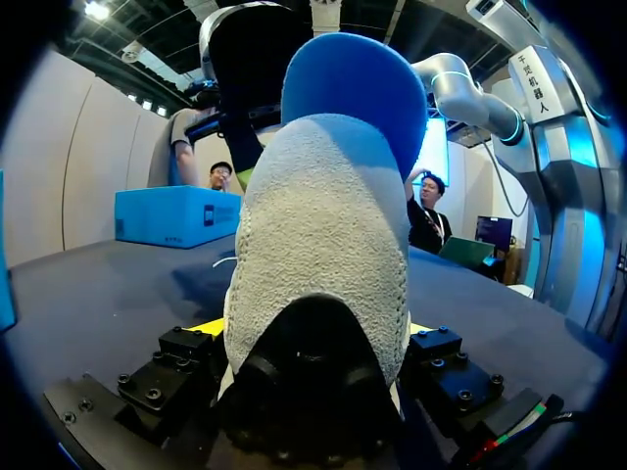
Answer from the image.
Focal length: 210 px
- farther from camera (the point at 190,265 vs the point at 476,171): The point at 476,171.
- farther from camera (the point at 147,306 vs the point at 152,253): The point at 152,253.
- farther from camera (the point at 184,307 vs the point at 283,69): The point at 184,307.
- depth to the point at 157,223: 0.395 metres.
